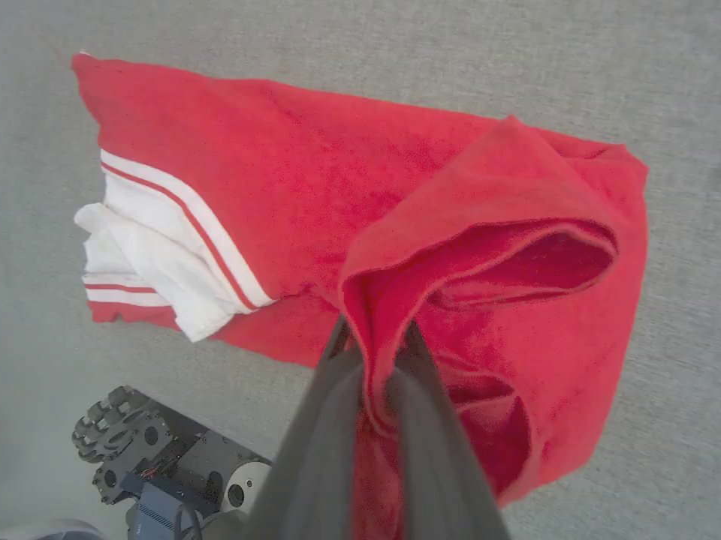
Measured from the camera, the closer of the spot at column 5, row 130 and the spot at column 185, row 158 is the spot at column 185, row 158.
The distance from the camera to the spot at column 375, row 112 is 177 millimetres.
Seen from the camera, the spot at column 634, row 168 lies at a depth of 145 millimetres.
Going straight from the spot at column 279, row 352 to the garment at column 301, row 165 covers 103 millimetres.
From the viewpoint of this photo, the garment at column 301, row 165 is 191 millimetres away.
The distance from the camera to the spot at column 472, row 108 is 176 millimetres.
